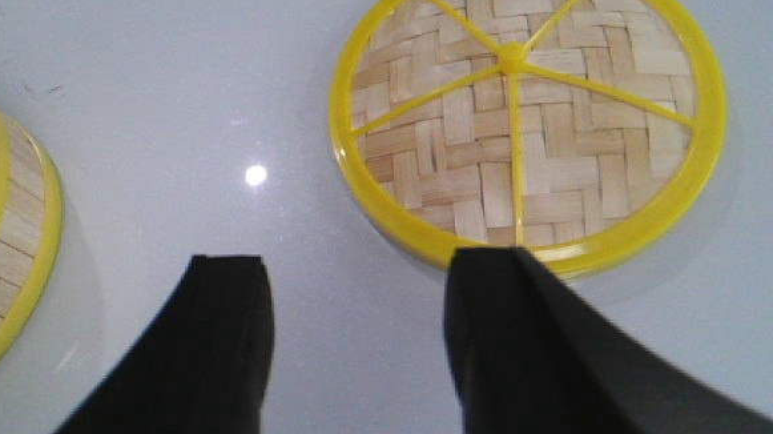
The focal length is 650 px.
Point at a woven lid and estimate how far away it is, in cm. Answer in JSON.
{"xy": [526, 97], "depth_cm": 35.5}
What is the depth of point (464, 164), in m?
0.35
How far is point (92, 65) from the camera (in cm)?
48.6
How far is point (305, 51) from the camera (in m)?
0.45
